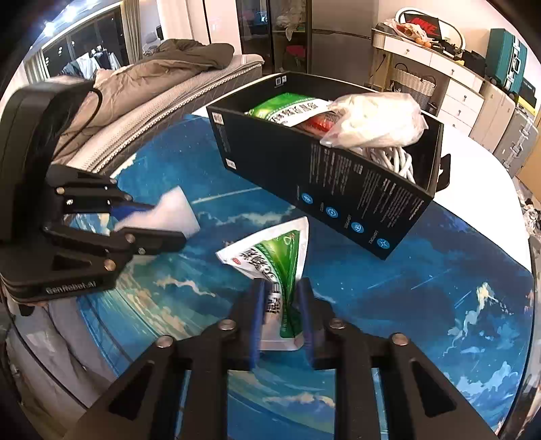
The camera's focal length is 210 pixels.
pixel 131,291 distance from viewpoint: 132 mm.
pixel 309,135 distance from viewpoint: 109 mm.
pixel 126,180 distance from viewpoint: 203 mm.
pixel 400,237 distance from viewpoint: 117 mm.
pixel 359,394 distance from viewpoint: 42 mm.
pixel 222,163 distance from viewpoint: 201 mm.
